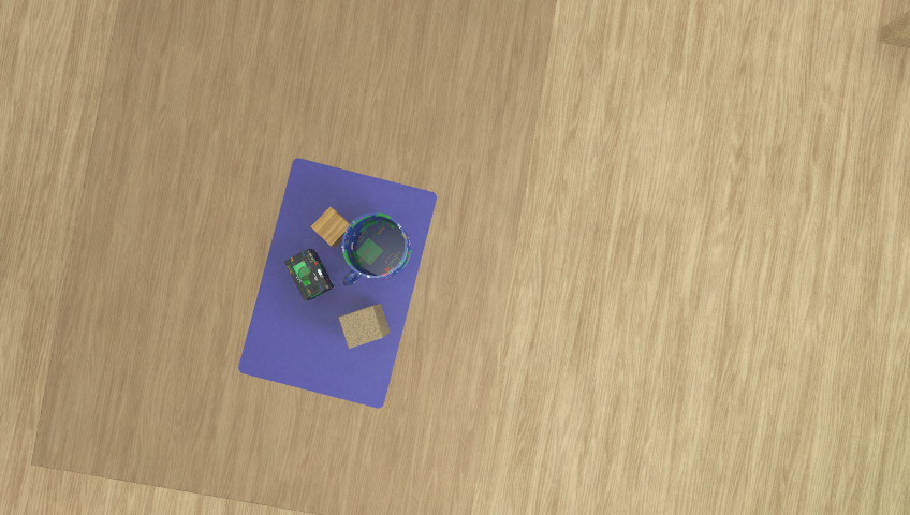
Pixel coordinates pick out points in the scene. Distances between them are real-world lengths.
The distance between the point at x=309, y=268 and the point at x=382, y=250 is 11 centimetres.
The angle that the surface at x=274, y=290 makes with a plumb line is 90 deg.
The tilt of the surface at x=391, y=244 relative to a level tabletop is 0 deg.
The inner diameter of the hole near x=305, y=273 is 2 centimetres.
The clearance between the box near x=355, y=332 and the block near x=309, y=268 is 5 centimetres.
